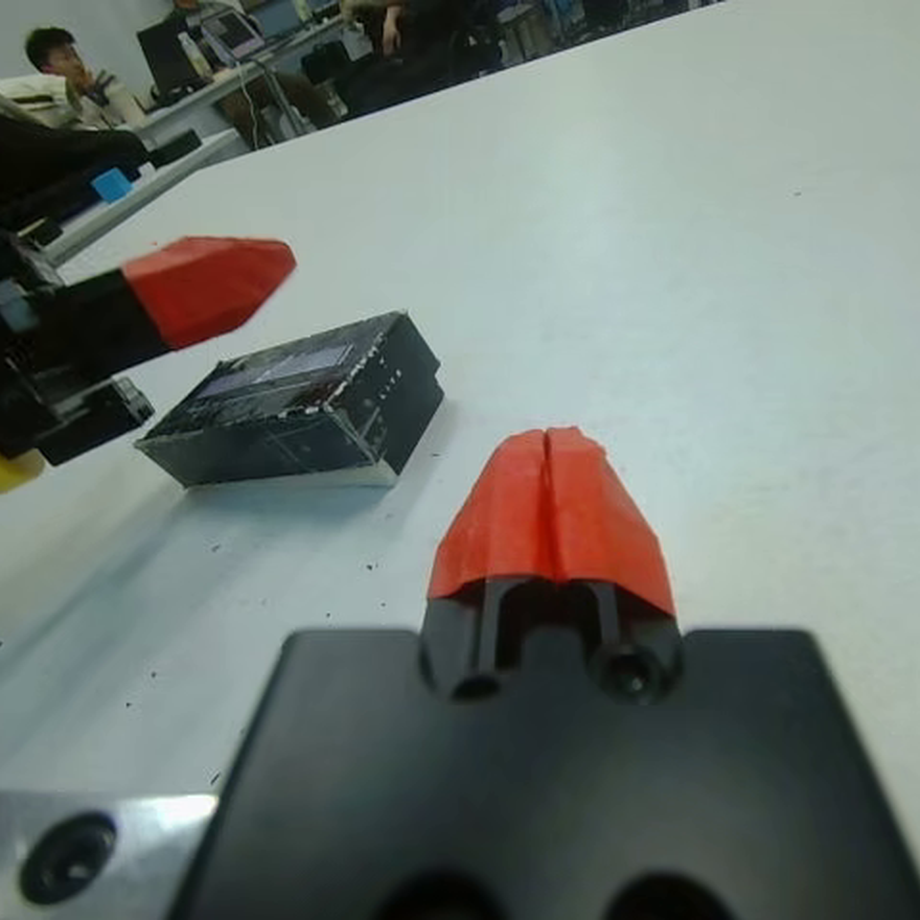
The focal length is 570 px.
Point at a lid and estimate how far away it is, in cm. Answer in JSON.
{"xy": [305, 401], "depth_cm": 18.6}
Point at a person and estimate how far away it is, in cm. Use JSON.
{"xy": [56, 58], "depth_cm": 174.2}
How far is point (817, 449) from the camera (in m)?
0.157
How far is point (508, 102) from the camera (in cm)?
50.1
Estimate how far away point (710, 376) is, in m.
0.191
